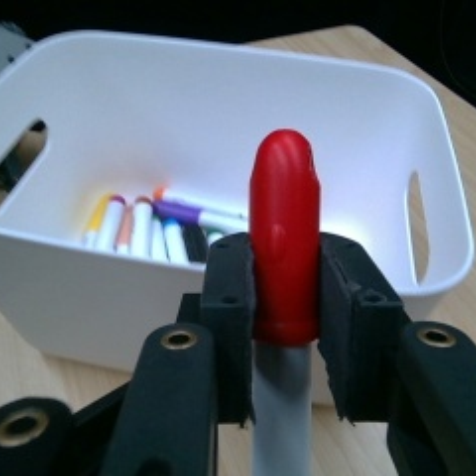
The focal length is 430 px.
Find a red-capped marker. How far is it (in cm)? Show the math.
Pixel: (284, 238)
Endpoints: (250, 238), (320, 238)
Span in the image = 320 - 250 = 70 px
Actual span ≈ 1.5 cm
Distance from the camera = focal length * actual span / span in the image = 430 * 1.5 / 70 = 9.2 cm
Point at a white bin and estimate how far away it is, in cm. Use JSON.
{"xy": [125, 288], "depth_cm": 19.2}
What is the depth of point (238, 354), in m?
0.071
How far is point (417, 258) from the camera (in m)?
0.367
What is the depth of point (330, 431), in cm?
27.3
